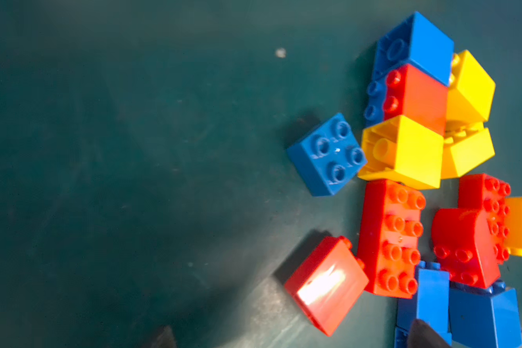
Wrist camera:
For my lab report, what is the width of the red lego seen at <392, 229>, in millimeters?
36 millimeters
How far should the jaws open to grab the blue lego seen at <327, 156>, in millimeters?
37 millimeters
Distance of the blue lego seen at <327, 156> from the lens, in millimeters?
140 millimeters
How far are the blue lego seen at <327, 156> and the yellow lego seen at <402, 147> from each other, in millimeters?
47 millimeters
